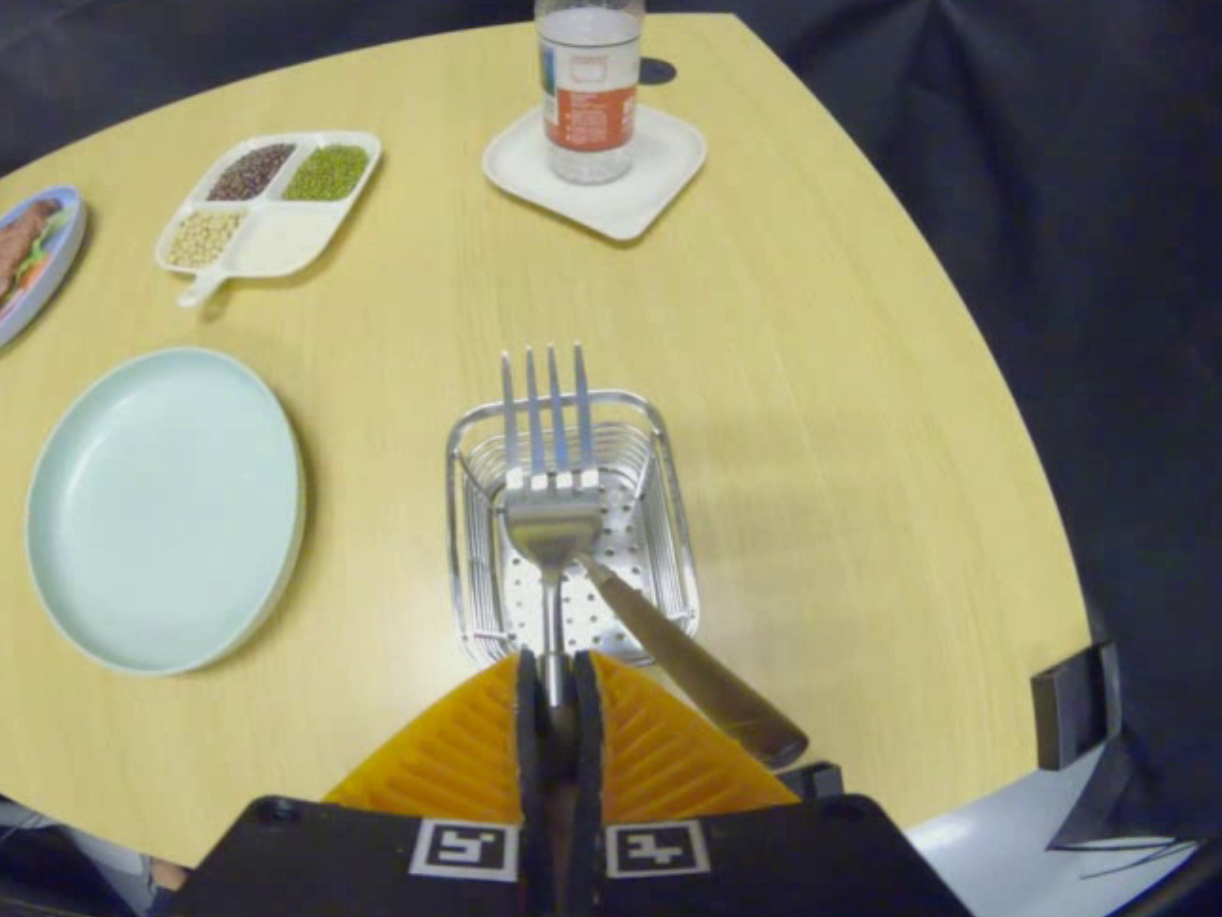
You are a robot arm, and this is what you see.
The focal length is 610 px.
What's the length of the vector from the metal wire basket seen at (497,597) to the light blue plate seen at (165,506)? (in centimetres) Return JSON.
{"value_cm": 20.7}
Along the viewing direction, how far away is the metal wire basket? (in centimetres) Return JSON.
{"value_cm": 26.0}
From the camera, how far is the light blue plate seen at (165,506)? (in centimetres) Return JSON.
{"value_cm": 29.0}
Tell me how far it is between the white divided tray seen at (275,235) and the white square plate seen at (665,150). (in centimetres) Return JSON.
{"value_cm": 29.5}
